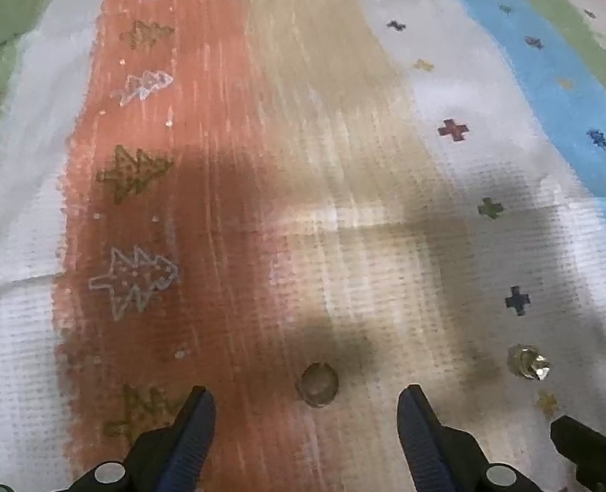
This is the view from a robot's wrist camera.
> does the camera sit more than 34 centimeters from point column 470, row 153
Nope.
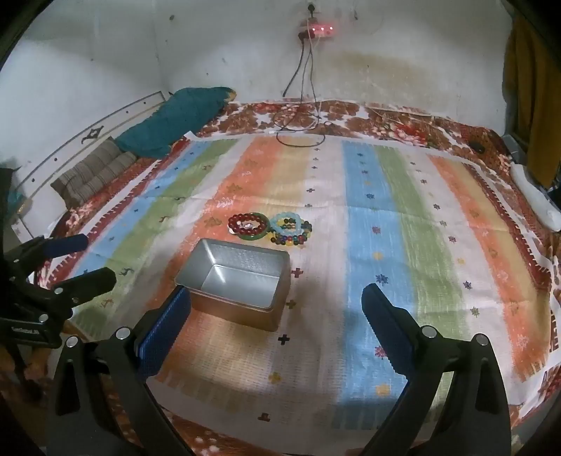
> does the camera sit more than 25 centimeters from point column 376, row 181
Yep.
